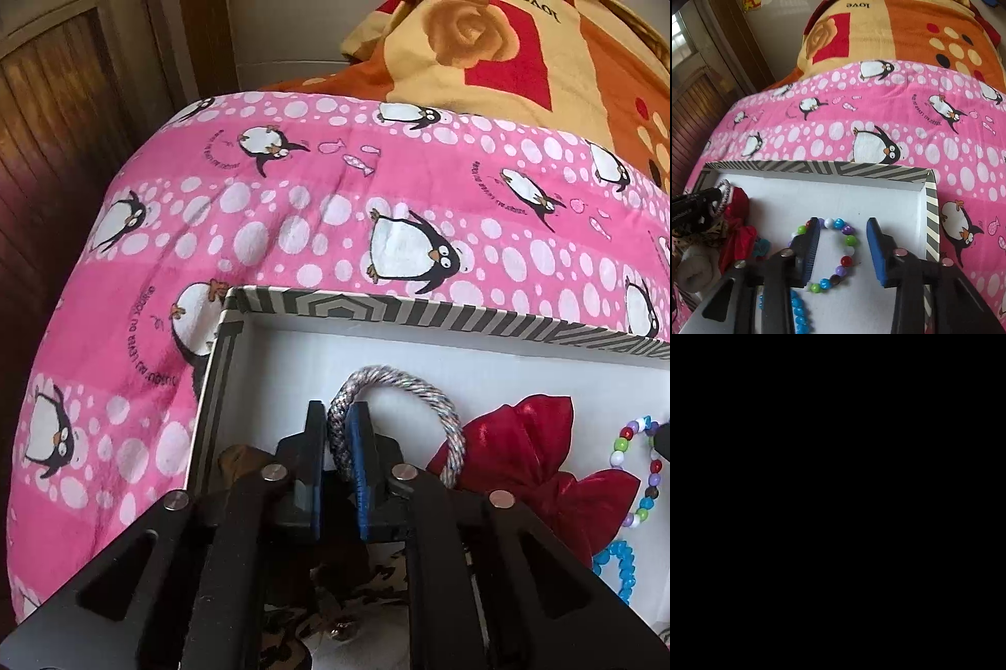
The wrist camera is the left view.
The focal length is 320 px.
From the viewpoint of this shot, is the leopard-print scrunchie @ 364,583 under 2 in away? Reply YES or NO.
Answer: NO
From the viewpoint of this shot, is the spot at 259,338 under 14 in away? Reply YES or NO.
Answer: YES
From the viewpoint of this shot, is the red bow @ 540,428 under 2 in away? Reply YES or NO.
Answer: NO
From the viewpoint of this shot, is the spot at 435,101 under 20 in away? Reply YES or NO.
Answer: YES
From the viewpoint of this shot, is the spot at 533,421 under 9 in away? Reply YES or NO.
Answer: YES
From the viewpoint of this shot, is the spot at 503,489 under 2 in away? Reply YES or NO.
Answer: NO
